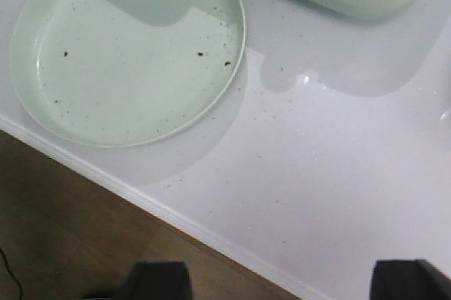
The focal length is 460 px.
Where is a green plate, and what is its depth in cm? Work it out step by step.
Position in the image: (128, 44)
Edges: (10, 52), (242, 52)
Span in the image = 242 - 10 = 232 px
Actual span ≈ 18.3 cm
Distance = focal length · actual span / span in the image = 460 · 18.3 / 232 = 36.3 cm
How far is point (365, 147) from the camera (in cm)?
34.1
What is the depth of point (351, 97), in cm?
35.3
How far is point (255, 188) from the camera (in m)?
0.336
